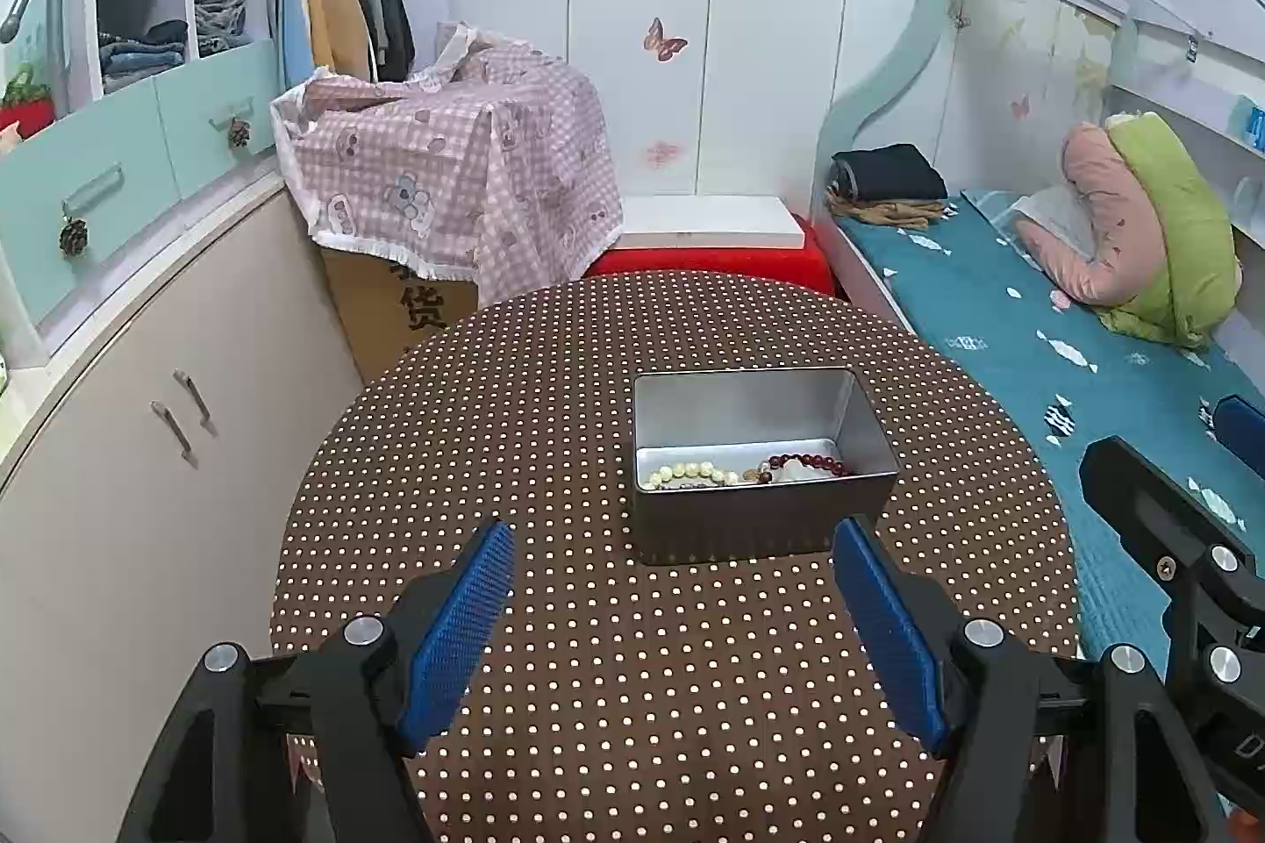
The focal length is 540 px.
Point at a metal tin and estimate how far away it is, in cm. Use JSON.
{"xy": [762, 525], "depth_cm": 29.0}
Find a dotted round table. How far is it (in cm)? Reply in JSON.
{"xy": [588, 675], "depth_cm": 25.2}
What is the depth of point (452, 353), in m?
0.47
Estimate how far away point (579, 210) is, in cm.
132.0
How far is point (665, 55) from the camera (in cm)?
138.9
